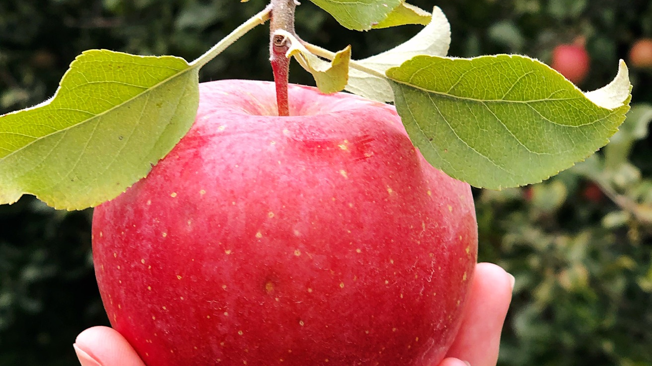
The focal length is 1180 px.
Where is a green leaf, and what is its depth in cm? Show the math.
Location: (502, 117)
Edges: (395, 104), (618, 125)
Size in pixels = sqrt((618 - 395)**2 + (125 - 104)**2) = 224 px
Physical size ~ 4.5 cm
Depth = focal length * physical size / size in pixels = 1180 * 4.5 / 224 = 23.7 cm
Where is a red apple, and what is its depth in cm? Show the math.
Location: (289, 263)
Edges: (100, 281), (475, 245)
Size in pixels = sqrt((475 - 100)**2 + (281 - 245)**2) = 377 px
Physical size ~ 7.9 cm
Depth = focal length * physical size / size in pixels = 1180 * 7.9 / 377 = 24.7 cm
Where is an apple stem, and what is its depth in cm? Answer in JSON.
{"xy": [282, 35], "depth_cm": 24.6}
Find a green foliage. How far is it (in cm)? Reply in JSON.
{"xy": [84, 131], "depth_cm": 24.0}
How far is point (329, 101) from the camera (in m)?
0.270
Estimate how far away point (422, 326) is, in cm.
25.1
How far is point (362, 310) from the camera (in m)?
0.240
